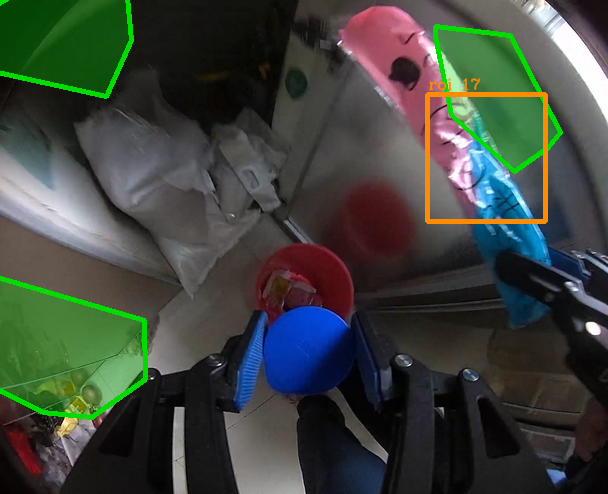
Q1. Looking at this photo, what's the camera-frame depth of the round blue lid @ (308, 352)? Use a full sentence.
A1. Along the camera's viewing axis, the round blue lid @ (308, 352) is 9.9 cm out.

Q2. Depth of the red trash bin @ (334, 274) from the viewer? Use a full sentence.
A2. The estimated depth of the red trash bin @ (334, 274) from the camera is 56.6 cm.

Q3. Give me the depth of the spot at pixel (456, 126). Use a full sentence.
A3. Looking through the camera, the spot at pixel (456, 126) is about 7.5 cm away.

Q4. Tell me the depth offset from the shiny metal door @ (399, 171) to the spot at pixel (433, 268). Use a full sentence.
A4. Measured from the camera, the spot at pixel (433, 268) sits behind the shiny metal door @ (399, 171) by 6.7 cm.

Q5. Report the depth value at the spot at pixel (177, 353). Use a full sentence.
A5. From the viewpoint of this photo, the spot at pixel (177, 353) is 61.7 cm away.

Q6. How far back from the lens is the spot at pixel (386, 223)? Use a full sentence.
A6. The photo places the spot at pixel (386, 223) at a depth of 36.8 cm.

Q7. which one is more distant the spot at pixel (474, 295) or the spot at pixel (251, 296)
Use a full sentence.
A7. Given the spot at pixel (474, 295) and the spot at pixel (251, 296), the farther one from the lens is the spot at pixel (251, 296).

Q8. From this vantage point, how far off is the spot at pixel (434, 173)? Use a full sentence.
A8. The spot at pixel (434, 173) is at a depth of 22.9 cm.

